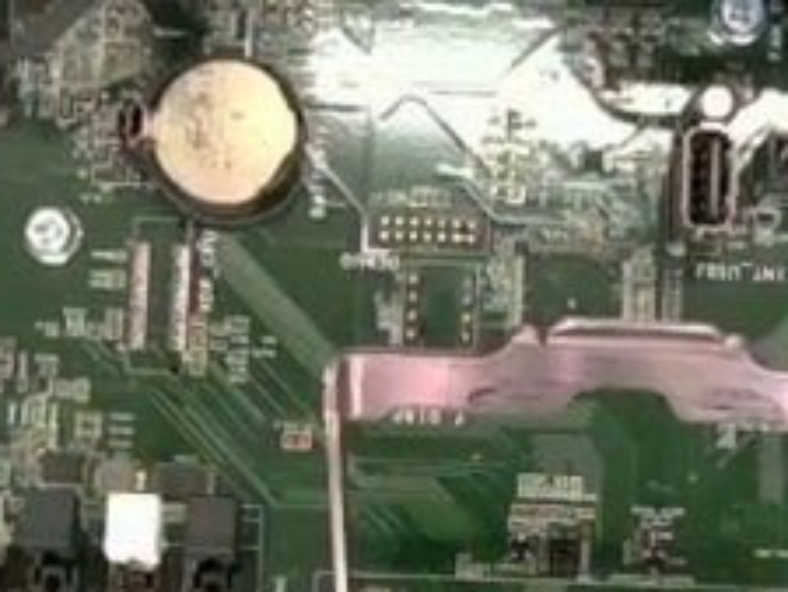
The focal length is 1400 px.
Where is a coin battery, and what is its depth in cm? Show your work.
Pixel: (225, 134)
Opposite edges: (225, 57), (225, 222)
Size in the image = 222 - 57 = 165 px
Actual size ≈ 2.2 cm
Distance from the camera = focal length * actual size / size in the image = 1400 * 2.2 / 165 = 18.7 cm
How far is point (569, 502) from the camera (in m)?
0.192
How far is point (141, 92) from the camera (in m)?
0.192
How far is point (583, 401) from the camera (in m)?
0.193
